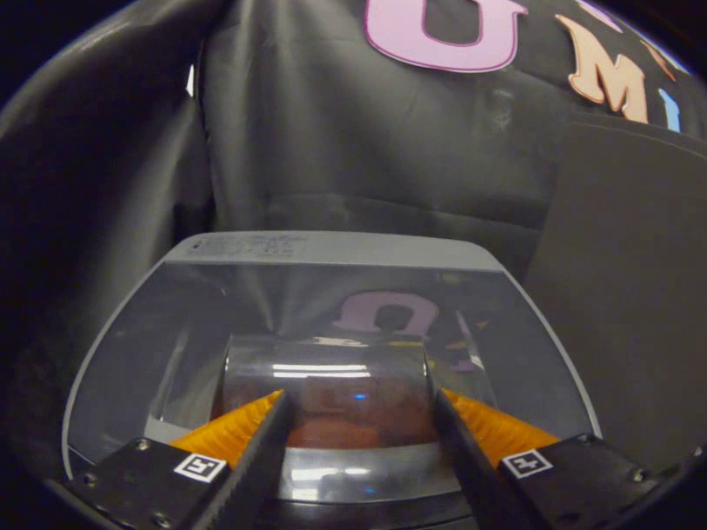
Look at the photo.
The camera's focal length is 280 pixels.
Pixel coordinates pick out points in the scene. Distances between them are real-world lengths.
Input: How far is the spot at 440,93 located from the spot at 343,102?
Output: Around 4.5 inches
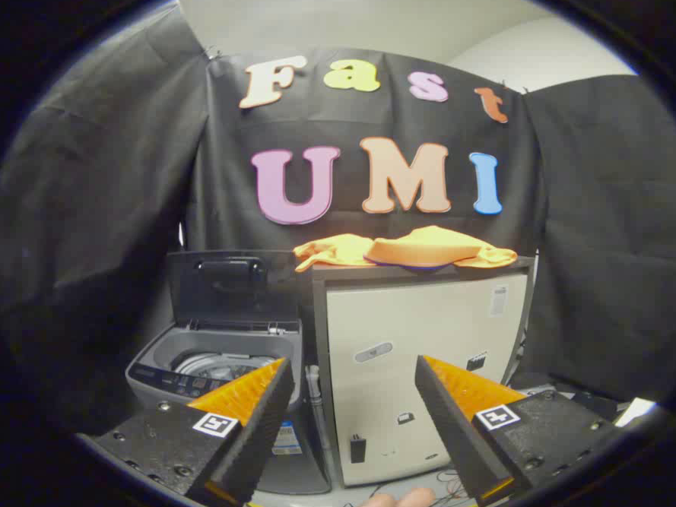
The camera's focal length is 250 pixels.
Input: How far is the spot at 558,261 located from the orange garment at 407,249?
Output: Around 42.3 inches
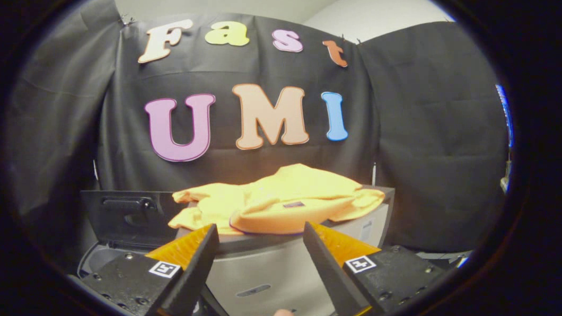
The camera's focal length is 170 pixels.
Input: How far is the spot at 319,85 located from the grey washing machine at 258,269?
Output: Around 35.5 inches
